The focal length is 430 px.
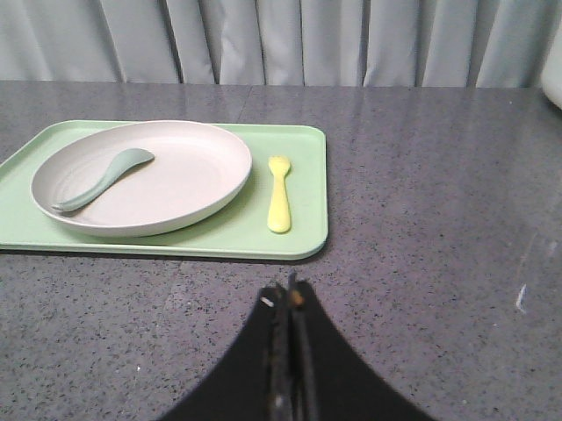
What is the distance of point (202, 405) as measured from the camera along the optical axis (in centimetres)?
6.4

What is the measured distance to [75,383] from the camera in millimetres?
287

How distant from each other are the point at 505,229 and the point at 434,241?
7.4cm

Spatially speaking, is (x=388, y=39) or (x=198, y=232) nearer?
(x=198, y=232)

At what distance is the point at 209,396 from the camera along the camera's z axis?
67 mm

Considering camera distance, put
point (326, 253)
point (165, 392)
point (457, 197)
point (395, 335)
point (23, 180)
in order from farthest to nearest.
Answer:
point (23, 180) > point (457, 197) > point (326, 253) > point (395, 335) > point (165, 392)

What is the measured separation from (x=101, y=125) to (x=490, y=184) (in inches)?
20.00

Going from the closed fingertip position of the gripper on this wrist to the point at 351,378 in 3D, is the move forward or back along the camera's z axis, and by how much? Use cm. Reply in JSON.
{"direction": "back", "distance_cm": 4.5}

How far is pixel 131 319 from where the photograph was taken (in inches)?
13.01

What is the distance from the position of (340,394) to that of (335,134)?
54.6 cm

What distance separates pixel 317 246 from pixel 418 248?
0.310 ft

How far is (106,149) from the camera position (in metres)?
0.531

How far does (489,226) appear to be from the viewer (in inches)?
16.44

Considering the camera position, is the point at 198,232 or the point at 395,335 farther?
the point at 198,232

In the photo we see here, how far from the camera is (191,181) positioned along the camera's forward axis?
490 mm

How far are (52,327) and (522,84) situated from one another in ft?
2.511

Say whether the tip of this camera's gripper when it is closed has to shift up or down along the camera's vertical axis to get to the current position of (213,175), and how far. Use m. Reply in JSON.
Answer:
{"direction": "up", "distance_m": 0.060}

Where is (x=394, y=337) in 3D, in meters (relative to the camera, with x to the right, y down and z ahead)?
(0.084, 0.099, 0.313)

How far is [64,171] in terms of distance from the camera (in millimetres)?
486

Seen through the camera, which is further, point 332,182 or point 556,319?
point 332,182

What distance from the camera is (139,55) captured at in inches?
29.82

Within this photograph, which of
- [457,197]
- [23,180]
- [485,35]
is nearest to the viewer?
[457,197]

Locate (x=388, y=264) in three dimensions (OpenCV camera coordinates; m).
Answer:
(0.096, 0.056, 0.377)

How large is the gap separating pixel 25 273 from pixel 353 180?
1.108 feet

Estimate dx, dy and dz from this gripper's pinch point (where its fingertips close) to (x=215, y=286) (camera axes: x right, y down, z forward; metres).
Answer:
(-0.055, 0.039, 0.242)

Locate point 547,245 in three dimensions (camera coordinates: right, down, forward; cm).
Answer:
(24.3, 4.0, 39.4)

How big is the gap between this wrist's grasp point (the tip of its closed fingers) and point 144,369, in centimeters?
21.8
